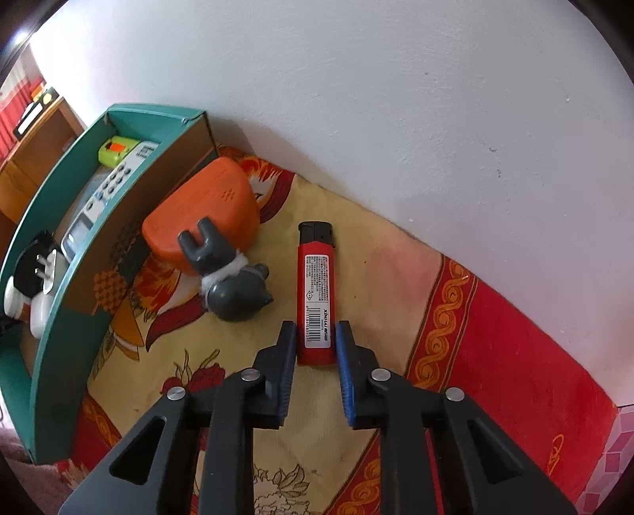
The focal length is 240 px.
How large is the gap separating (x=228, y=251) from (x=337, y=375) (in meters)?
0.084

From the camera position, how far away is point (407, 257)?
146 mm

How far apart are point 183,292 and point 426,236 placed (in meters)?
0.157

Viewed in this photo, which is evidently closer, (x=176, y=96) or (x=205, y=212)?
(x=205, y=212)

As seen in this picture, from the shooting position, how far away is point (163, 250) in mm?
108

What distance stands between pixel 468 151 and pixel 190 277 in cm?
16.6

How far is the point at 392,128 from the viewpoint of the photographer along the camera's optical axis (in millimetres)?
97

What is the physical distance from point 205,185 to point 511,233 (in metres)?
0.167

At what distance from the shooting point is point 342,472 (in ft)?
0.327

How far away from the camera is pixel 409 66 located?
0.217 ft

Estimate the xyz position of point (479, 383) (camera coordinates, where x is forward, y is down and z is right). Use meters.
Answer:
(0.116, 0.074, 0.102)

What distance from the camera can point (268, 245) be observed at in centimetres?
14.8

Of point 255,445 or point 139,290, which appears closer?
point 255,445

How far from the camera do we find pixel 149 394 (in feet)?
0.361

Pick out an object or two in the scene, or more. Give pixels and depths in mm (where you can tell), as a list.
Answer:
- teal box (60, 337)
- white wall (396, 99): 83 mm
- grey figurine (231, 285): 109 mm
- orange case (205, 206): 114 mm
- red lighter (316, 292): 125 mm

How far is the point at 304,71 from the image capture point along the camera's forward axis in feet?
0.300

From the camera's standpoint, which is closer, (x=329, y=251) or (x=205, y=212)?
(x=205, y=212)

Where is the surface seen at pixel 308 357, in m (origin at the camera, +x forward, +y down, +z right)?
(0.114, 0.044, -0.004)
